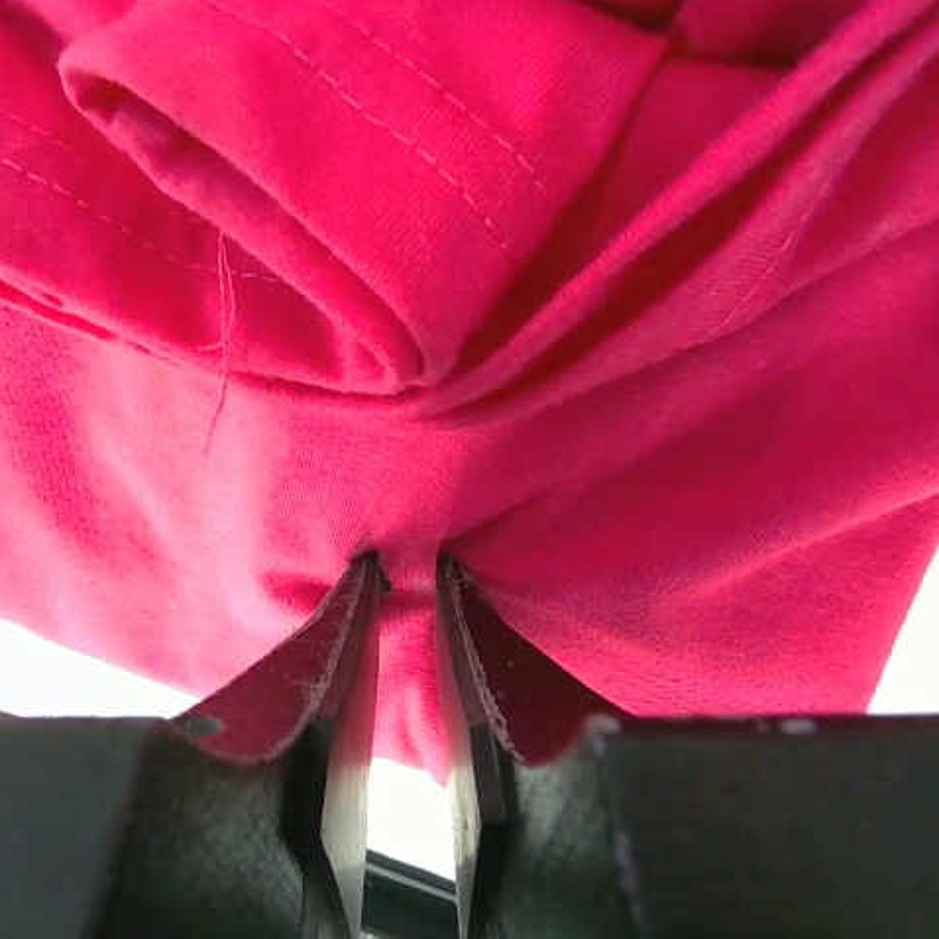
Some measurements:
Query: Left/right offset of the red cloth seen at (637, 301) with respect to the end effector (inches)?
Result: 1.1 inches right
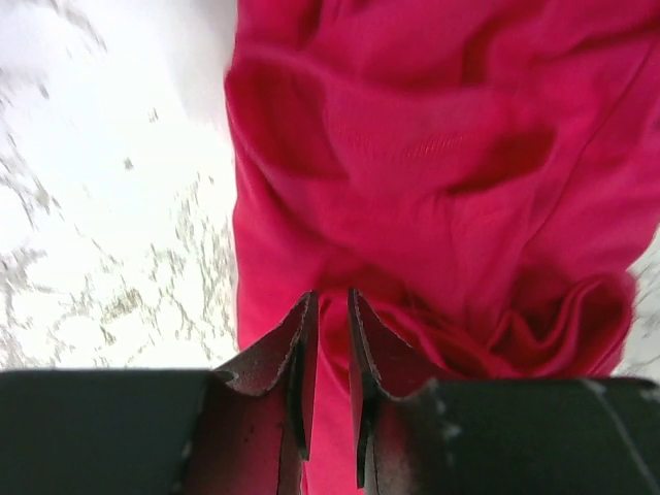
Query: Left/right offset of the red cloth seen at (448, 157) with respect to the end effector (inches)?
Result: 1.7 inches right
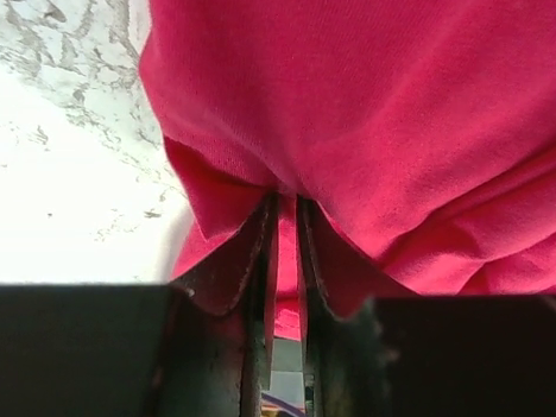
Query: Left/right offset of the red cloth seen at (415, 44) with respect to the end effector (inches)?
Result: 1.0 inches right
